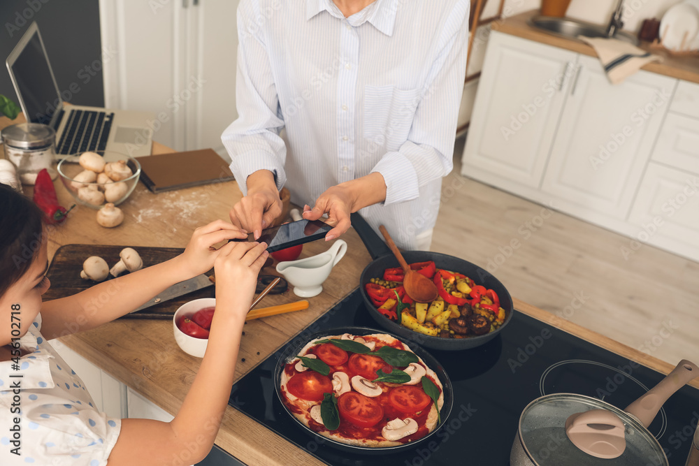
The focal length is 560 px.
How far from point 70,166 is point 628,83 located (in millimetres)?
2694

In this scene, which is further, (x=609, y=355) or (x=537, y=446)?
(x=609, y=355)

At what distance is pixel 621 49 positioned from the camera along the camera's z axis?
9.66 ft

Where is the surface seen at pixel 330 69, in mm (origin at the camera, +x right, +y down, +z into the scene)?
(-45, -384, 1317)

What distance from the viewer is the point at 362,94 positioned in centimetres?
132

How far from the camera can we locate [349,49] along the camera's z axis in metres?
1.27

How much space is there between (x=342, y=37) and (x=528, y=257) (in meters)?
2.08

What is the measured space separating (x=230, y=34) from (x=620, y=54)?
2045 mm

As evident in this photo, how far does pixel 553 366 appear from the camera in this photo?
40.5 inches

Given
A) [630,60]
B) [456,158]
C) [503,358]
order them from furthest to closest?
[456,158] > [630,60] > [503,358]

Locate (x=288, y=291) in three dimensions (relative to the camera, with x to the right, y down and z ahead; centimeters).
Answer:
(-13, 12, 116)

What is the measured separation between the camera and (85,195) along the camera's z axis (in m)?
1.36

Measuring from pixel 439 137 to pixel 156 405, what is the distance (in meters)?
0.80

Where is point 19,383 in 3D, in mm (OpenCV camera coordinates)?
(-418, 191, 711)

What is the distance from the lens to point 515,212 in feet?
11.2

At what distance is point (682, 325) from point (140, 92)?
9.17ft

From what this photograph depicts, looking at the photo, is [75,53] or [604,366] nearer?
[604,366]

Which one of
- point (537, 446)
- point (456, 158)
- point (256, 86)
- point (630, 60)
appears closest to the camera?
point (537, 446)

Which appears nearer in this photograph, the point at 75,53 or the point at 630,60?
the point at 75,53

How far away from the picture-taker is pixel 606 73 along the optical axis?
2965 mm

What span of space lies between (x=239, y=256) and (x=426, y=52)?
27.0 inches

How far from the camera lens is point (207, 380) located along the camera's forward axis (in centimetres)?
79

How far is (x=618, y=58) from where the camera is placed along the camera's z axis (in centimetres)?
289
